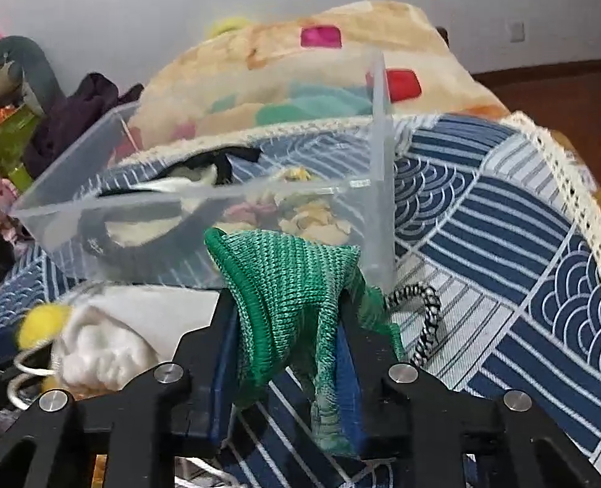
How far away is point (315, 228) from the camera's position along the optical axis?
167mm

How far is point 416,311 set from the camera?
180 mm

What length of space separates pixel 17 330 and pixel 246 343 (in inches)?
6.95

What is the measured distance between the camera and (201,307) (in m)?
0.162

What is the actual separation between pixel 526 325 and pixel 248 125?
1.046 feet

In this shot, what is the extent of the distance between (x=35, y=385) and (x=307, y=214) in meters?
0.151

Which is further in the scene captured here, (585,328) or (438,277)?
(438,277)

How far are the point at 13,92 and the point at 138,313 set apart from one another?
6.230ft

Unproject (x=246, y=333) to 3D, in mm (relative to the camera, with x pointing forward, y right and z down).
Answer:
(102, -15, 25)

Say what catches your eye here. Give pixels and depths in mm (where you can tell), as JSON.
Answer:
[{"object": "green knitted cloth", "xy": [293, 289], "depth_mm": 109}, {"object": "piled blanket", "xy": [293, 60]}, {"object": "black-and-white cord", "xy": [430, 312]}]

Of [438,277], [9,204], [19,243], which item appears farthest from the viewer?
[9,204]

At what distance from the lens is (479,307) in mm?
170

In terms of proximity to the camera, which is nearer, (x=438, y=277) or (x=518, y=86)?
(x=438, y=277)

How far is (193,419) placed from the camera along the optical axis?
7.0 cm

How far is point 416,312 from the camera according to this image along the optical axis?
18.1 centimetres

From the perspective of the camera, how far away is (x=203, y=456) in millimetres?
68

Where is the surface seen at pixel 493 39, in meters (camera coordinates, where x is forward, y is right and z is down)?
(1.389, 0.894, -0.900)

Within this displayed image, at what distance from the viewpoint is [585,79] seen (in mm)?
1412
